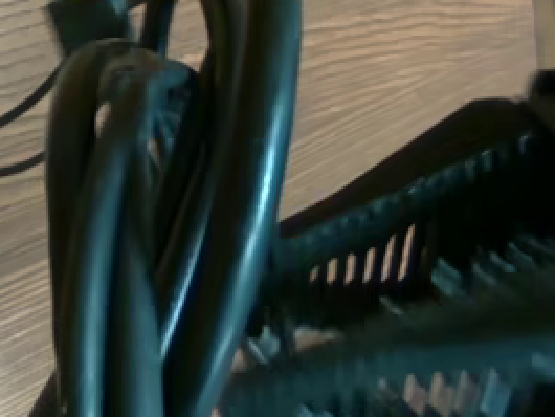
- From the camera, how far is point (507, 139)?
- About 15.9 centimeters
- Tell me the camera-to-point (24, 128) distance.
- About 32.4 centimeters
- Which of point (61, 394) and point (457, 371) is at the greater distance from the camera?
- Point (457, 371)
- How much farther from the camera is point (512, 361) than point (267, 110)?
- About 5.3 centimeters
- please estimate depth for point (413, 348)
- About 12.8 centimeters
